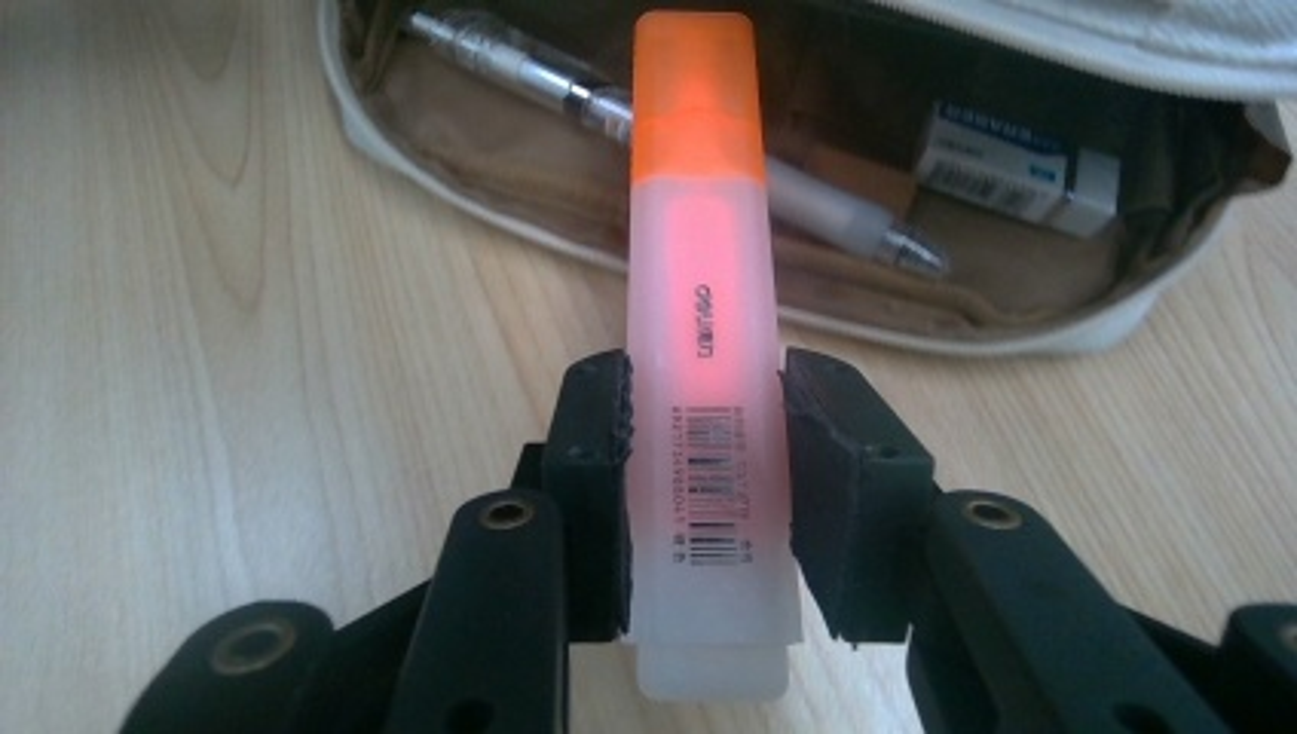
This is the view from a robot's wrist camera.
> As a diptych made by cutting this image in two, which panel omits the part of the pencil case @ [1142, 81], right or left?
left
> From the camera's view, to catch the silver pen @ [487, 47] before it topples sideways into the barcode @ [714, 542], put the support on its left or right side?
right
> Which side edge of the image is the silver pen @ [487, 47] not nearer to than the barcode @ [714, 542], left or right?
right
